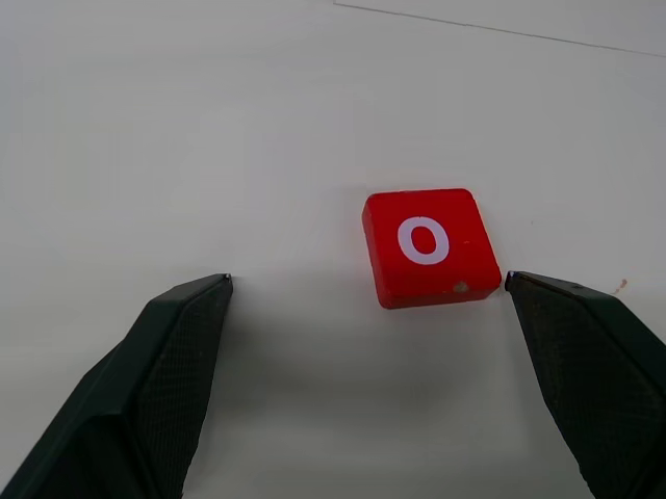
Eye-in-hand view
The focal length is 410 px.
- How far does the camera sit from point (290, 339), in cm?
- ~9.8 centimetres
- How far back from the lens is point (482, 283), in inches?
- ~3.9 inches
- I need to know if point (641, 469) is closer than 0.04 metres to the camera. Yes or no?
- no
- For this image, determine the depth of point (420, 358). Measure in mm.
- ~100 millimetres
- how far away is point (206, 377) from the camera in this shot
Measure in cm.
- ~8.1 centimetres
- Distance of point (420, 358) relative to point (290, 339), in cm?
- ~3.2 centimetres
